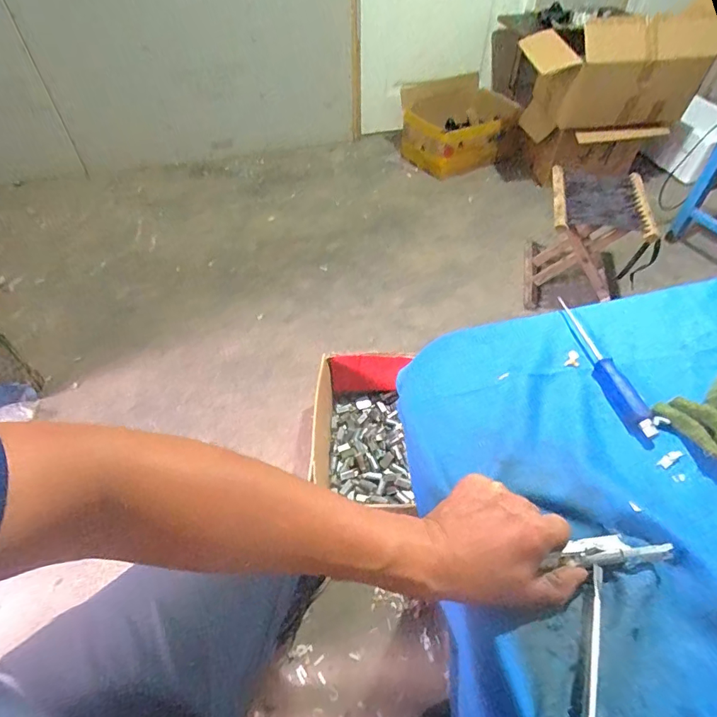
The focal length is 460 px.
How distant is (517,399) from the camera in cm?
45.7

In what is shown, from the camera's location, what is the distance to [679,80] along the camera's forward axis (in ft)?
5.227

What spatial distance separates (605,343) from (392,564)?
1.185 feet

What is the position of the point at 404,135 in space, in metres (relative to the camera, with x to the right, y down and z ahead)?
(0.205, -0.984, 2.039)

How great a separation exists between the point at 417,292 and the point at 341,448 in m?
0.624

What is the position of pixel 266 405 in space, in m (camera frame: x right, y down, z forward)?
(-0.250, 0.128, 1.256)

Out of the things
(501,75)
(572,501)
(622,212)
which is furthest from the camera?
(501,75)

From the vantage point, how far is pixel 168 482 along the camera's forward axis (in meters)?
0.263

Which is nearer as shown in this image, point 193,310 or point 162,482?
point 162,482

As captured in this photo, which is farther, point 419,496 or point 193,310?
point 193,310

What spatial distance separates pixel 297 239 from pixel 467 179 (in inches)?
31.70

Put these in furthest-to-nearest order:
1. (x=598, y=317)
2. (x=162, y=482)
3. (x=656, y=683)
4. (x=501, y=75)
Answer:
(x=501, y=75), (x=598, y=317), (x=656, y=683), (x=162, y=482)

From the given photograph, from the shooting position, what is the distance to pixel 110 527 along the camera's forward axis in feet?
0.819

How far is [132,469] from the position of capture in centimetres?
25.6

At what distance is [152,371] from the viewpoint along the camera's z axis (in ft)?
4.298

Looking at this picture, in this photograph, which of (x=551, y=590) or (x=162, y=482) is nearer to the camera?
(x=162, y=482)

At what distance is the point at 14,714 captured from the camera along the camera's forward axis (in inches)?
10.44

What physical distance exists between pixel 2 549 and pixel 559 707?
0.343 metres

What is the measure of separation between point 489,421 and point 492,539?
138 millimetres

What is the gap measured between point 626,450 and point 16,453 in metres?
0.466

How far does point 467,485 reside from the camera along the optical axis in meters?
0.362

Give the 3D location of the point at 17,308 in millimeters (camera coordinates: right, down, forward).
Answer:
(-1108, -163, 1498)

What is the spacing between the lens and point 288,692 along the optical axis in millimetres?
819
